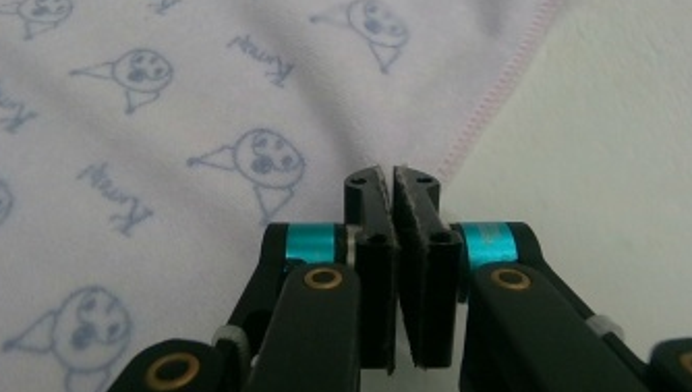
Question: Verify: pixel (25, 204) has smaller depth from the camera than the cloth located at (110, 67).
Answer: Yes.

Question: How far off is pixel (164, 274) from whoever took this picture? Tell me briefly.
Answer: Roughly 99 mm from the viewpoint.

Question: Camera-wise, pixel (678, 7) or pixel (318, 142), which is closer? Tell me briefly.
Answer: Pixel (318, 142) is closer.

